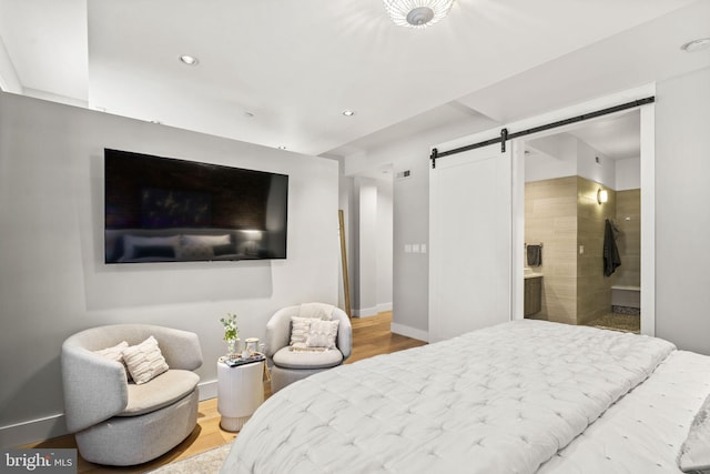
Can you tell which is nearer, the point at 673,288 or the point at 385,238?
the point at 673,288

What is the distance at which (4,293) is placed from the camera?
2.29 metres

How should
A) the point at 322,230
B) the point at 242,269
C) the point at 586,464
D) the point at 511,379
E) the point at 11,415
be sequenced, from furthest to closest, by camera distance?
the point at 322,230 → the point at 242,269 → the point at 11,415 → the point at 511,379 → the point at 586,464

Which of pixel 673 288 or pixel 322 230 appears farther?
pixel 322 230

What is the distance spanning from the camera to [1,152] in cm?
229

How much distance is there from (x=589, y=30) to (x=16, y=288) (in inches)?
161

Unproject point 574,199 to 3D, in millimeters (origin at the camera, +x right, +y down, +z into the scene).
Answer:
(3179, -547, 5000)

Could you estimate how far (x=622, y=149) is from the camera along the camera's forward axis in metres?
5.62

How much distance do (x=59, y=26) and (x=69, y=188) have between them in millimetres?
1135

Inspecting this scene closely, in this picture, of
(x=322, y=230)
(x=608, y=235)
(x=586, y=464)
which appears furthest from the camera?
(x=608, y=235)

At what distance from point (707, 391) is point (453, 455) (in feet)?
4.52

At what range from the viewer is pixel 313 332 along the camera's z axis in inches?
125

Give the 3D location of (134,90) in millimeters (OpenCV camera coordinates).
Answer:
(-1919, -1276, 3004)

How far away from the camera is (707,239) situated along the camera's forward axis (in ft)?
8.36

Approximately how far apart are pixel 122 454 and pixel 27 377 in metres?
0.99

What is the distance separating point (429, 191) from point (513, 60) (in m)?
2.20

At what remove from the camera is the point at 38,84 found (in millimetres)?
3342

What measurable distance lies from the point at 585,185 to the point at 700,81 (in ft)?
9.38

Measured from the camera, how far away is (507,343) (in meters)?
2.17

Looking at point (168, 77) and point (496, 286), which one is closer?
point (168, 77)

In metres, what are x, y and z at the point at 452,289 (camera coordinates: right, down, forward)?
(1.20, 0.65, 4.28)

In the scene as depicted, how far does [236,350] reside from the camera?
10.6 feet

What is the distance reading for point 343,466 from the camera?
40.0 inches
